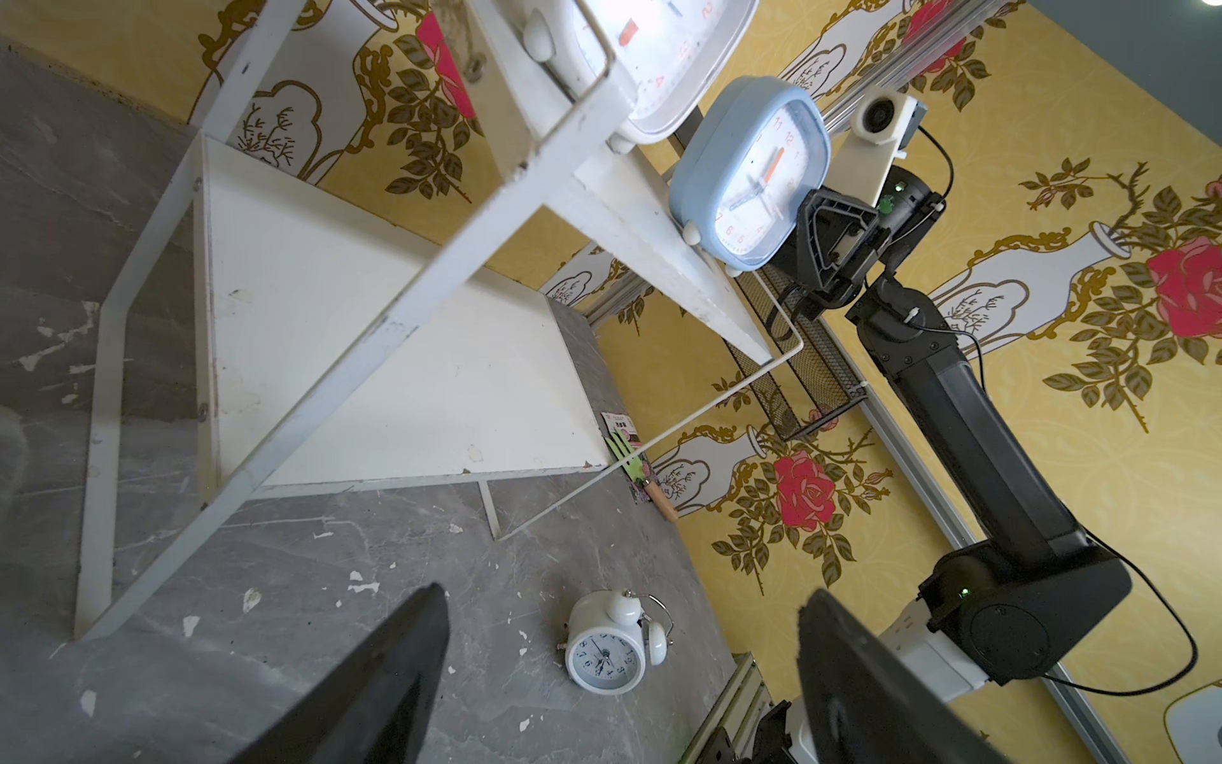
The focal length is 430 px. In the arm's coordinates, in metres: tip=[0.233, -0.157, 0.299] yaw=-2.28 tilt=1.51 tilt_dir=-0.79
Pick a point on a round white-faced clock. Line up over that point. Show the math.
Round white-faced clock: at (617, 640)
Spot straight below the gripper: below the image
Error right in the image ≈ 0.270 m
Error up in the image ≈ 0.170 m
Image right, in the arm's axes = (cos(yaw), sin(yaw)) = (cos(-2.28), sin(-2.28)) = (-0.651, -0.759)
Image up, in the arm's axes = (-sin(yaw), cos(yaw)) = (0.759, -0.651)
Move = error right · image right + error up · image up = 0.270 · (-0.651, -0.759) + 0.170 · (0.759, -0.651) = (-0.047, -0.316) m
Target = tip + move = (0.233, -0.157) + (-0.047, -0.316) = (0.186, -0.473) m
Length of the move = √((-0.047)² + (-0.316)²) = 0.319 m
Lined up already (within 0.02 m)? 0.319 ≥ 0.02, so no
